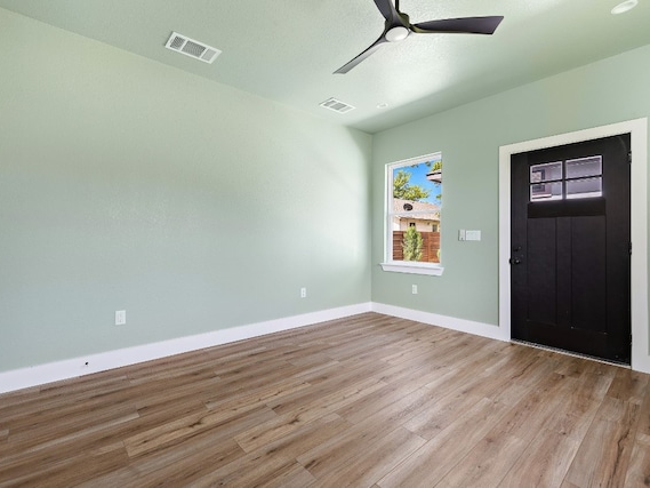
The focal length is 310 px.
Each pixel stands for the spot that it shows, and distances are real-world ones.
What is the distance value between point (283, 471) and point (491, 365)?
7.22 ft

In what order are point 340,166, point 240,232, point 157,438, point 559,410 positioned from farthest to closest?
point 340,166 > point 240,232 > point 559,410 > point 157,438

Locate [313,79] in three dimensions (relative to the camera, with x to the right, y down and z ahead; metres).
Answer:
(-0.13, -1.72, 3.26)

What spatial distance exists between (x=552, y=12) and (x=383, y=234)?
308 centimetres

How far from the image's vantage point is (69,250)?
2464 millimetres

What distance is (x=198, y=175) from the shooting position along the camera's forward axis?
317 cm

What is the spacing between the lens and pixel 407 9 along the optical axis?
228 cm

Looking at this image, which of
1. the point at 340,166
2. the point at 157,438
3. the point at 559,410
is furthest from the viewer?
the point at 340,166

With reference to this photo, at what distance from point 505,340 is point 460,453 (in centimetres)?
229

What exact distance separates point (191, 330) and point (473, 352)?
9.42 ft

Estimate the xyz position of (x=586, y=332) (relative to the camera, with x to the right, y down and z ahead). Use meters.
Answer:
(2.48, 0.84, 3.08)

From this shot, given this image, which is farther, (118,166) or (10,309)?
(118,166)

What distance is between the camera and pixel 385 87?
11.2 ft

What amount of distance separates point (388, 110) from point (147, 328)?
373 centimetres

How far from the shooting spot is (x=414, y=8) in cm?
226

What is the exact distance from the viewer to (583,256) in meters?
3.11

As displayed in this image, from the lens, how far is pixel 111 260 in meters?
2.66

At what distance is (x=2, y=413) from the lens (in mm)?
1931

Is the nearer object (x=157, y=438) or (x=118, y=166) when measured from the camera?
(x=157, y=438)

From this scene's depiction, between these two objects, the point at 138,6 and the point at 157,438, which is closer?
the point at 157,438

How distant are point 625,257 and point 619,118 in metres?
1.25

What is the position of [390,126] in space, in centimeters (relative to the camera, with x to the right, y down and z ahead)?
(96, -175, 468)

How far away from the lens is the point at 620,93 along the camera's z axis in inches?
115
